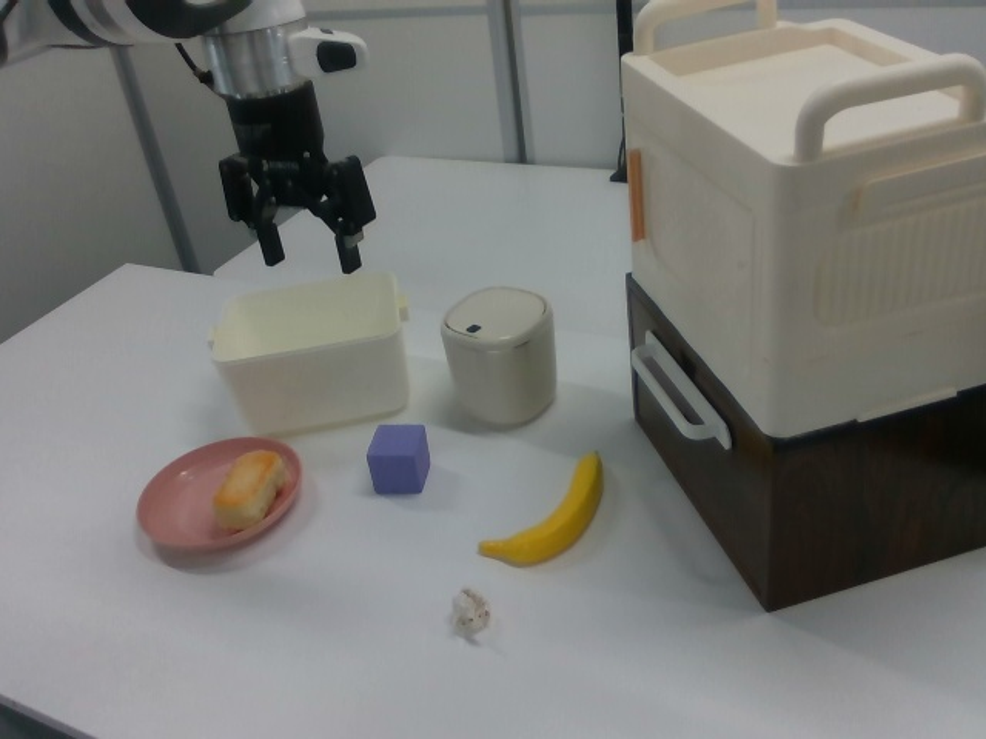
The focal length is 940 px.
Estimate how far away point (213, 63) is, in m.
0.76
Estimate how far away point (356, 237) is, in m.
0.84
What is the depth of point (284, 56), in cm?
75.4
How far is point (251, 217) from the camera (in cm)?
86.7
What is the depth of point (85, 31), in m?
0.70
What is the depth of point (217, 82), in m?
0.77
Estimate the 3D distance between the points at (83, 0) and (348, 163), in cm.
23.1
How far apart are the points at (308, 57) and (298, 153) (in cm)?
8.1
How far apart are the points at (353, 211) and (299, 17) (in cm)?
16.1
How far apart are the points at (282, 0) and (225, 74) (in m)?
0.07
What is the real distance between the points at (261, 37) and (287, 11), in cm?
3.2
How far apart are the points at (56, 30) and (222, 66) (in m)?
0.12
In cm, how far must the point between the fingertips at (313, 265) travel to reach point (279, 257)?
4.3
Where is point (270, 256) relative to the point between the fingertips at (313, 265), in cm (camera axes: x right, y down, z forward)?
-4.3, -1.0, 1.0
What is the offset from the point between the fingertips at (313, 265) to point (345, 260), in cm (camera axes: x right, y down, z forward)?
3.6, 0.0, -3.7
